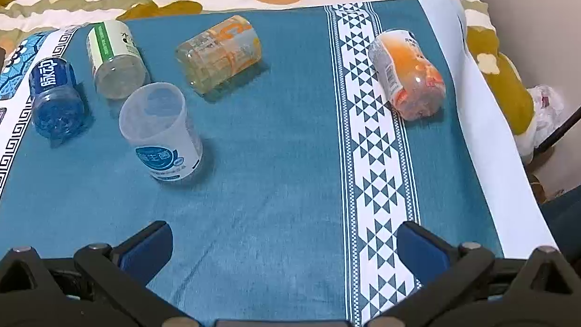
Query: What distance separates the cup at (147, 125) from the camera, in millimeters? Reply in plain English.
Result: The depth of the cup at (147, 125) is 285 millimeters.
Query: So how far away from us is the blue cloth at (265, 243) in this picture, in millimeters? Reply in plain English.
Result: Looking through the camera, the blue cloth at (265, 243) is about 288 millimeters away.
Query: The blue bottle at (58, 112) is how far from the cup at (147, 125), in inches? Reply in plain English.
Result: As the crow flies, the cup at (147, 125) to the blue bottle at (58, 112) is 5.5 inches.
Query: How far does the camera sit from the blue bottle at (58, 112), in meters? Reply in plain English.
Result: Along the camera's viewing axis, the blue bottle at (58, 112) is 0.329 meters out.
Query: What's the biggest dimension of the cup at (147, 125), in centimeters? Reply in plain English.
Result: The real-world length of the cup at (147, 125) comes to approximately 9.0 centimeters.
